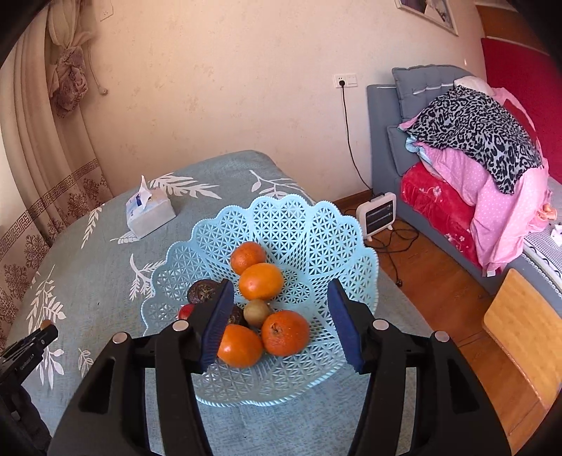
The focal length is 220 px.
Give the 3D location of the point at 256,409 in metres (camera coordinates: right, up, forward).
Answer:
(-0.018, -0.142, 0.127)

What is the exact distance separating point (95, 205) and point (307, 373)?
51.68 inches

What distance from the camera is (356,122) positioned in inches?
49.03

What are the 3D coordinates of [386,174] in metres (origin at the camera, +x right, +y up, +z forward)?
(0.745, 0.385, 1.331)

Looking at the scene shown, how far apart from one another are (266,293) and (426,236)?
4.421ft

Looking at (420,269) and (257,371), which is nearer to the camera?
(257,371)

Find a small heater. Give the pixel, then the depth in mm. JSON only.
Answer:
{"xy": [378, 214], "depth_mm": 1199}

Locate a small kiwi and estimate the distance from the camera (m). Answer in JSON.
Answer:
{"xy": [256, 313], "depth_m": 0.171}

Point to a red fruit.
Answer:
(185, 311)

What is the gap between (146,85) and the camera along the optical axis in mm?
772

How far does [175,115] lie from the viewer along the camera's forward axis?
92.0cm

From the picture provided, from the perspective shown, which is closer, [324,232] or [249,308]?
[249,308]

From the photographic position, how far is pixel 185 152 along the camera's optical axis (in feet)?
3.418

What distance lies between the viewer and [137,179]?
101.2 cm

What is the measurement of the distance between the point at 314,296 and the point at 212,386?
123mm

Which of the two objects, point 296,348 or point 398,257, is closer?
point 296,348

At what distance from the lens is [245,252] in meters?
0.219

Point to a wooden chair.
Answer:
(523, 333)

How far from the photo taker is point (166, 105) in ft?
2.862

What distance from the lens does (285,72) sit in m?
0.965
